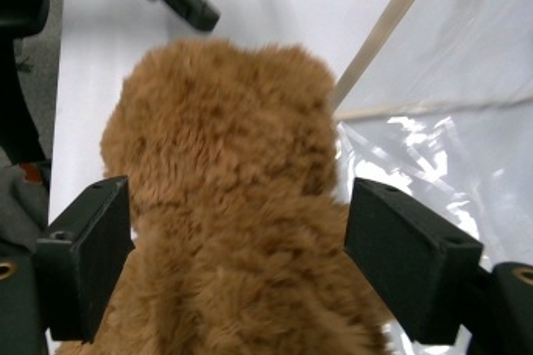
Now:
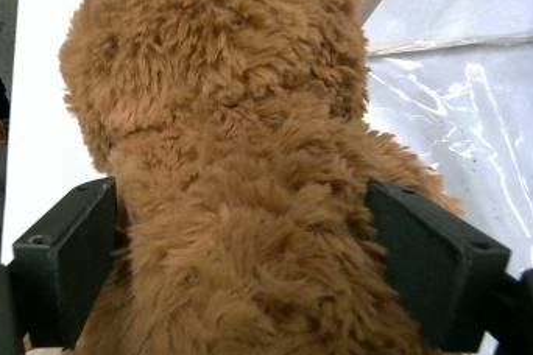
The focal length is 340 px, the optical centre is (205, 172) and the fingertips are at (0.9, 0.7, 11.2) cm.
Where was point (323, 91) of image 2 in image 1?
[296, 175]
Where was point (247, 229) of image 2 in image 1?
[234, 285]
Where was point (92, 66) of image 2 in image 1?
[126, 156]
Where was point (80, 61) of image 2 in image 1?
[117, 151]
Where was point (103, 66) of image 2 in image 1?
[135, 157]
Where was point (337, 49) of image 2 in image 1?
[308, 141]
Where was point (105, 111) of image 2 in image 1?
[135, 188]
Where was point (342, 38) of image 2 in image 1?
[312, 131]
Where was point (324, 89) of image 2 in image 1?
[297, 173]
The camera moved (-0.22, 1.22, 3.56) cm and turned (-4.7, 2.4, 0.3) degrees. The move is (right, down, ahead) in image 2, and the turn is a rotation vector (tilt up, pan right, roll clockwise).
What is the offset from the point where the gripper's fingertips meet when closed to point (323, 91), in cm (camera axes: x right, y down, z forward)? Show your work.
Match in image 1: (296, 175)
Lens distortion: small
With the camera's turn undone = (296, 175) rotated by (4.7, -2.4, -0.3) degrees = (281, 147)
Shift in y = 147 - 91 = 56 px
Pixels from centre = 147 - 172 = -25 px
Depth = (focal length × move down - pixels from centre × move ahead) / shift = (340 × 1.22 - (-25) × 3.56) / 56 = (414.8 - (-89)) / 56 = 503.8 / 56 = 9.0 cm
Right of the camera = (x - centre x) × depth / focal length = (323 - 205) × 9.0 / 340 = 3.1 cm
Down from the camera = (y - centre y) × depth / focal length = (91 - 172) × 9.0 / 340 = -2.1 cm
From the fingertips = (right, down, depth) - fingertips = (3.1, -2.1, 9.0) - (0.9, 0.7, 11.2) = (2.2, -2.8, -2.2) cm
Between the fingers? no
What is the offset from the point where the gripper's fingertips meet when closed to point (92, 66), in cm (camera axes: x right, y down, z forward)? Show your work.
Match in image 1: (126, 156)
Lens distortion: small
With the camera's turn undone = (126, 156) rotated by (4.7, -2.4, -0.3) degrees = (110, 128)
Shift in y = 128 - 66 = 62 px
Pixels from centre = 128 - 172 = -44 px
Depth = (focal length × move down - pixels from centre × move ahead) / shift = (340 × 1.22 - (-44) × 3.56) / 62 = (414.8 - (-156.64)) / 62 = 571.44 / 62 = 9.2 cm
Right of the camera = (x - centre x) × depth / focal length = (92 - 205) × 9.2 / 340 = -3.1 cm
Down from the camera = (y - centre y) × depth / focal length = (66 - 172) × 9.2 / 340 = -2.9 cm
From the fingertips = (right, down, depth) - fingertips = (-3.1, -2.9, 9.2) - (0.9, 0.7, 11.2) = (-4.0, -3.6, -2.0) cm
Between the fingers? no
